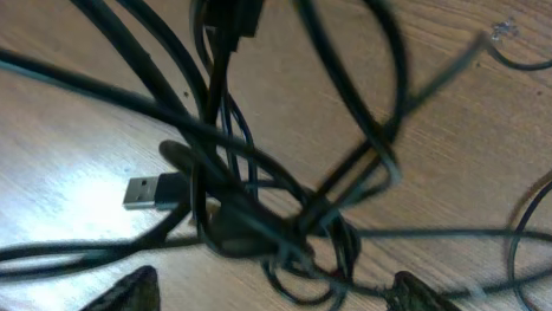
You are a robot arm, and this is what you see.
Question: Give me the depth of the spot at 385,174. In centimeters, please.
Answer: It's roughly 27.6 centimeters from the lens.

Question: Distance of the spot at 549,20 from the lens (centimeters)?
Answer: Its depth is about 23.1 centimeters.

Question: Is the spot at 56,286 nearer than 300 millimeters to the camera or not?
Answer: nope

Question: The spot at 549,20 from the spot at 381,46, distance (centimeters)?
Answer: Looks like 10.1 centimeters.

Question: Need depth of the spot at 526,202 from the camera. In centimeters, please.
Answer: About 24.3 centimeters.

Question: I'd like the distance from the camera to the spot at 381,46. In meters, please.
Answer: Looks like 0.271 meters.

